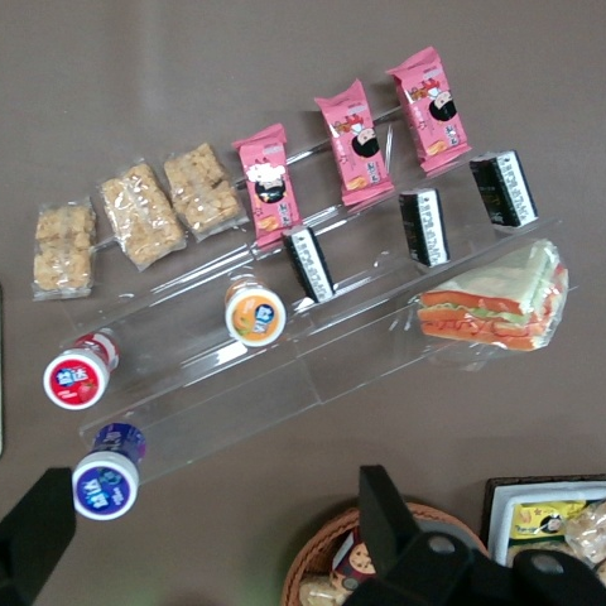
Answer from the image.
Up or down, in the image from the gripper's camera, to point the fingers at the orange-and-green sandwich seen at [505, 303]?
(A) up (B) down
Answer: A
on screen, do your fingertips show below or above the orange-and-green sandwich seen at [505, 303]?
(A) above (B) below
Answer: B
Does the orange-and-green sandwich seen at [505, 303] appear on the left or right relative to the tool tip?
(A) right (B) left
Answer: A
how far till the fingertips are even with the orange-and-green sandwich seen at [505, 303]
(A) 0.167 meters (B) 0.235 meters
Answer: B
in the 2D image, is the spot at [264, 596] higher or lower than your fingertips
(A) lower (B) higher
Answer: A
